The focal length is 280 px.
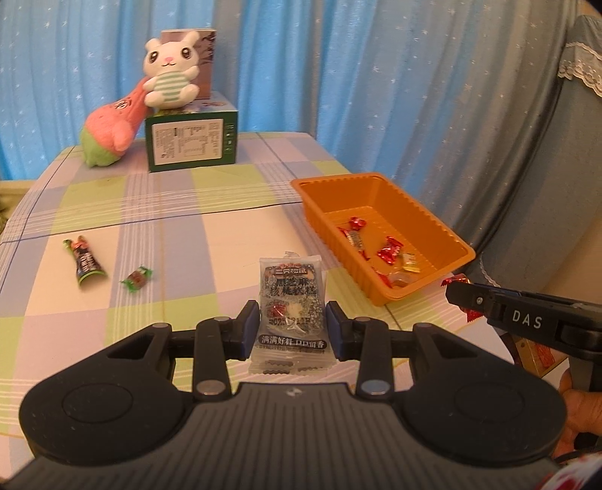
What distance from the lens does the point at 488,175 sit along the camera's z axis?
107.8 cm

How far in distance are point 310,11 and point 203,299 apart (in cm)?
80.0

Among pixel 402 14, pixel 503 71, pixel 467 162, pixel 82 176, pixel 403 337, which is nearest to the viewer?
pixel 403 337

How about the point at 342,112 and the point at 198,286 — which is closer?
the point at 198,286

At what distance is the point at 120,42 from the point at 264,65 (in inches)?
20.11

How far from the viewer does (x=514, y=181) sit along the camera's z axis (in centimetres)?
98.9

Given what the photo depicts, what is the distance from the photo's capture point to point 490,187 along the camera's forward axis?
1102 millimetres

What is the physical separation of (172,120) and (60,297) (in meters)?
0.400

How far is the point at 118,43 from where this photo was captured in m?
0.621

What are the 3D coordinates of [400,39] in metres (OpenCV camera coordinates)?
(0.344, -0.644, 0.693)

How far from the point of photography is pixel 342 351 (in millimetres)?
99

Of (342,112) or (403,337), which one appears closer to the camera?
(403,337)

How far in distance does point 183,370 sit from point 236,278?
0.489ft

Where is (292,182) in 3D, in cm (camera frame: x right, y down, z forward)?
(-0.2, -9.5, 47.0)

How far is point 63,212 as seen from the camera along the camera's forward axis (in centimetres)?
40.5

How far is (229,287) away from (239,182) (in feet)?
0.888

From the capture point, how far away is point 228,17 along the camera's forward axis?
59.0 centimetres

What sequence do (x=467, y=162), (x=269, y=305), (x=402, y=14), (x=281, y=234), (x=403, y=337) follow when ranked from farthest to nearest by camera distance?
(x=467, y=162) → (x=402, y=14) → (x=281, y=234) → (x=269, y=305) → (x=403, y=337)

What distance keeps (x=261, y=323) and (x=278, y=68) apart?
904mm

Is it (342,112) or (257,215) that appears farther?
(342,112)

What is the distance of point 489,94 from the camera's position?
0.791m

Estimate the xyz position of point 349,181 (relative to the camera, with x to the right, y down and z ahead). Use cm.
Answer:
(10.6, -10.8, 52.4)

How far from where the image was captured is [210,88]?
2.007ft
